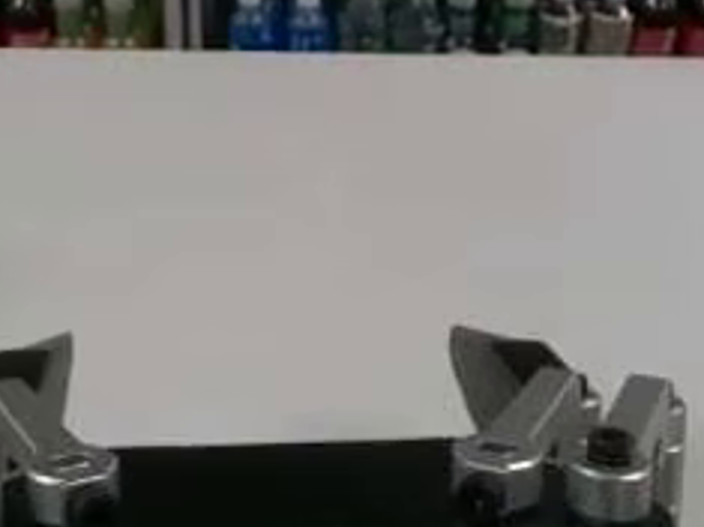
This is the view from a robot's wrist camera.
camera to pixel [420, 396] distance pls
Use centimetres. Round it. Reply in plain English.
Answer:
Looks like 32 cm.
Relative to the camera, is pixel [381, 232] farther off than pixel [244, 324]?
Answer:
yes
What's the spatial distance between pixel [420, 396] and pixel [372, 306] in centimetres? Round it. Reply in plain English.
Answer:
Best guess: 5 cm.
